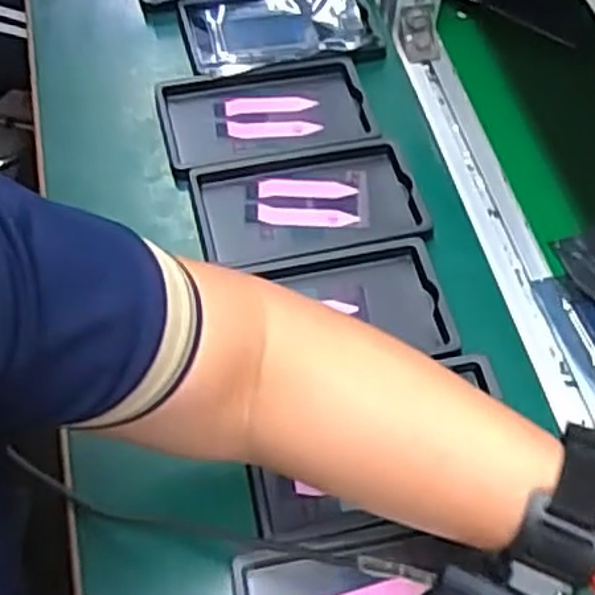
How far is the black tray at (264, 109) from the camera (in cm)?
63.6
